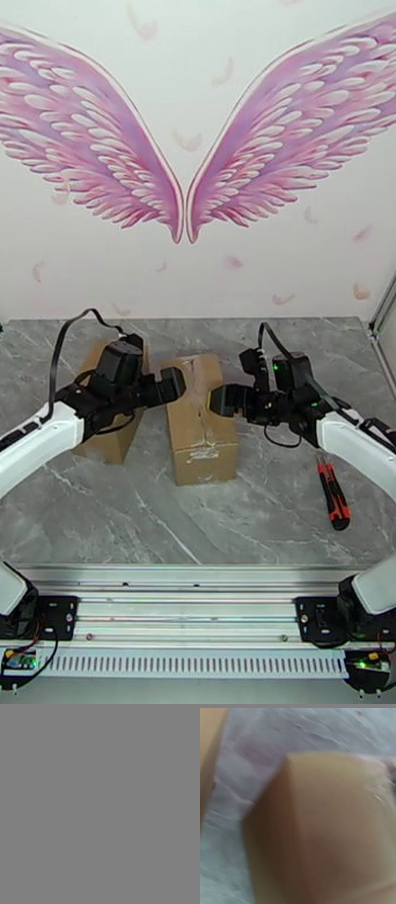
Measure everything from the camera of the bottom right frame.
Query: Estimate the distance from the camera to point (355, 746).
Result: 38.7 centimeters
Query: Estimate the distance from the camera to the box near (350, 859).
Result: 11.7 centimeters
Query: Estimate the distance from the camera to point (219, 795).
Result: 26.4 centimeters
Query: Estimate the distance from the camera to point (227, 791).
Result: 27.0 centimeters
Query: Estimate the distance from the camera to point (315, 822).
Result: 11.8 centimeters
